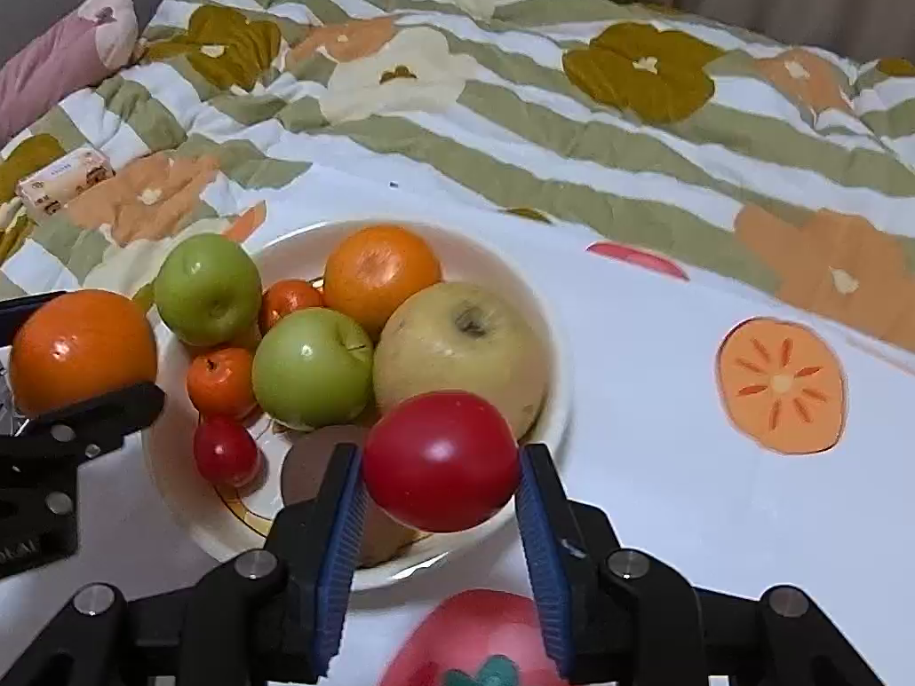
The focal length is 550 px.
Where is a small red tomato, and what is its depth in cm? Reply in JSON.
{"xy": [441, 459], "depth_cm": 10.4}
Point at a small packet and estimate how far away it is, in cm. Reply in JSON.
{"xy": [45, 190], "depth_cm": 65.6}
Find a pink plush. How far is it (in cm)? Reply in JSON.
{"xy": [95, 38], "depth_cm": 74.2}
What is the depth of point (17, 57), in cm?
73.7
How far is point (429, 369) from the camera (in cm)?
19.7
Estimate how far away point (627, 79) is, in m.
0.746
